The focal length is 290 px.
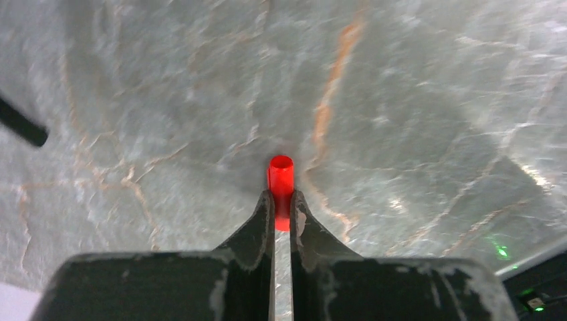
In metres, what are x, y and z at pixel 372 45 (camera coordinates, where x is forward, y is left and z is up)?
(0.107, -0.031, 0.043)

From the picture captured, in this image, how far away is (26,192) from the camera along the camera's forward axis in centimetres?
16.3

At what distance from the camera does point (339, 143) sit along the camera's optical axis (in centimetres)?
13.3

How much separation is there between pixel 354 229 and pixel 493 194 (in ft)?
0.241

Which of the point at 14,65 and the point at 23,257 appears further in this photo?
the point at 23,257

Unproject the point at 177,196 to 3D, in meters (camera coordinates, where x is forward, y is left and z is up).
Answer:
(0.158, 0.061, -0.019)

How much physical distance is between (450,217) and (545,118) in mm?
64

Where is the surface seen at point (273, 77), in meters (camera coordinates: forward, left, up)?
(0.116, 0.006, 0.034)

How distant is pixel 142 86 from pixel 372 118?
9.8 centimetres

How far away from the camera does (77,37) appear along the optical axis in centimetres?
11.0

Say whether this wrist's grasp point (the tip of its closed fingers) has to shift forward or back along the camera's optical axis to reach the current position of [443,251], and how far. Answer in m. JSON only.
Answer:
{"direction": "forward", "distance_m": 0.026}

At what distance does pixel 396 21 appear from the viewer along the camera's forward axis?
0.102m

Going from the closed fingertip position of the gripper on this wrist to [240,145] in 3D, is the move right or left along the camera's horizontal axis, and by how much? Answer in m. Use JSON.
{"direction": "left", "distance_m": 0.021}

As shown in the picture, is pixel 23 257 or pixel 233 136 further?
pixel 23 257

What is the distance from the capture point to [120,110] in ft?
0.422

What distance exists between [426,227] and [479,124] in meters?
0.066

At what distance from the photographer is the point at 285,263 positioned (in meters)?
0.110

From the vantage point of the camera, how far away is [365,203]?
15.4 cm

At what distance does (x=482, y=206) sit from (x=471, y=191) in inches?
0.54

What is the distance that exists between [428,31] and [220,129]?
0.092 m

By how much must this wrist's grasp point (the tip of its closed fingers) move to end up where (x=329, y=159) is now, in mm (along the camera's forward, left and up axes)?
(-11, -22, 20)

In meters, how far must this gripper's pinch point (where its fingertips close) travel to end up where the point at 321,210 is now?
0.024

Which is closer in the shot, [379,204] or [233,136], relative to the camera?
[233,136]

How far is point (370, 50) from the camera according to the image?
10.8cm

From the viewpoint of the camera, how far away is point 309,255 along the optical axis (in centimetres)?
7.2

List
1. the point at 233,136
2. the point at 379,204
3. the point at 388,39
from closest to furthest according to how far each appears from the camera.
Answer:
the point at 388,39
the point at 233,136
the point at 379,204

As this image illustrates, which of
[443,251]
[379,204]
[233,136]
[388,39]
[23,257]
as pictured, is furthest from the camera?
[23,257]
